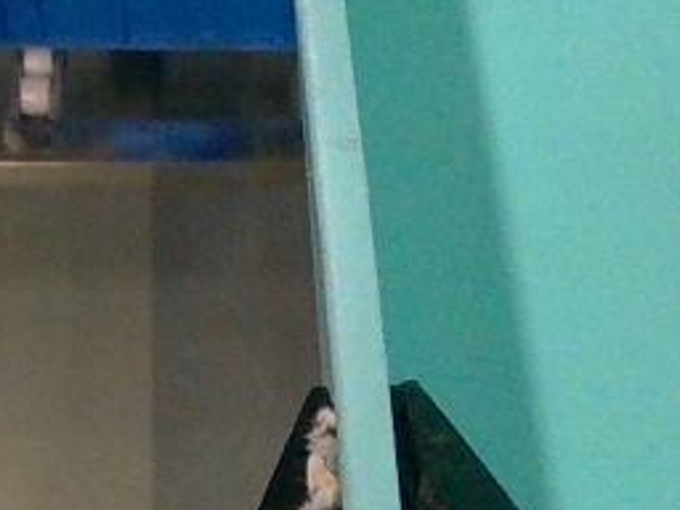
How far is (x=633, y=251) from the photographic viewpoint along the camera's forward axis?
0.604 feet

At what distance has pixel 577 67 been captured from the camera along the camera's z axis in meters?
0.193

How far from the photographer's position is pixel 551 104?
191 mm

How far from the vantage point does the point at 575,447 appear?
17.2cm

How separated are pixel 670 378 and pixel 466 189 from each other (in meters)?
0.045

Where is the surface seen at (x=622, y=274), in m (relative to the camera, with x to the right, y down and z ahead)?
(0.047, 0.003, 0.182)

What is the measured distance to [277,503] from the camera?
79 millimetres

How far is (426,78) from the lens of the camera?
0.190 metres

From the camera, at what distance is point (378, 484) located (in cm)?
7.9

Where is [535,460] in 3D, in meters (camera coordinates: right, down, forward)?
(0.030, 0.032, 0.171)

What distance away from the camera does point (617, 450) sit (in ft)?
0.567

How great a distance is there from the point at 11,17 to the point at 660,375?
73.1 centimetres

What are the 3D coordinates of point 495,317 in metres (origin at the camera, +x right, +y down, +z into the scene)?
(0.025, 0.010, 0.177)

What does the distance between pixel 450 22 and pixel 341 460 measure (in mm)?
127

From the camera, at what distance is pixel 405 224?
18.0 centimetres
